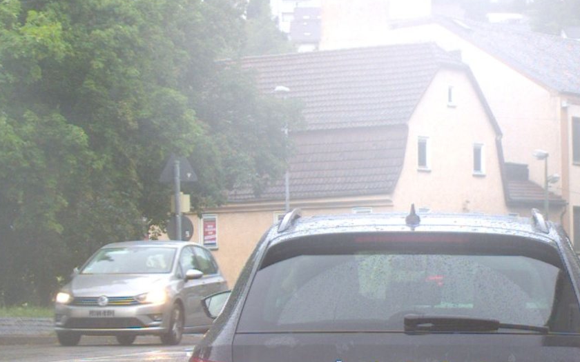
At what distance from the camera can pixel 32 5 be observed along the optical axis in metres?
34.8

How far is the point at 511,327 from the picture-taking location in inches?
304

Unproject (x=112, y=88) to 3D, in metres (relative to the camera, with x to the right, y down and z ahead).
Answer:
(-3.28, -1.69, 43.71)

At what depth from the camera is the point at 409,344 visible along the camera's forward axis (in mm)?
7730

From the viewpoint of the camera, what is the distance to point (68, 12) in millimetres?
40364

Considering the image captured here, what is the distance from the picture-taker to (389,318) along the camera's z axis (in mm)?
7770

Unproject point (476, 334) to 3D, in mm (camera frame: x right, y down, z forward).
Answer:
(612, 502, 7745)

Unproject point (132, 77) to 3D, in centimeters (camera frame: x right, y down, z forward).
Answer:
(-293, -192, 4423)

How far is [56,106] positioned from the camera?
43043 mm

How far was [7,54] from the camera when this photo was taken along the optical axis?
3381 cm

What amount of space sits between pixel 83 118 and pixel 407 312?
3345 centimetres

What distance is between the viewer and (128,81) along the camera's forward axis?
45.3m

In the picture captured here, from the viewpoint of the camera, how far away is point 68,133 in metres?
41.0
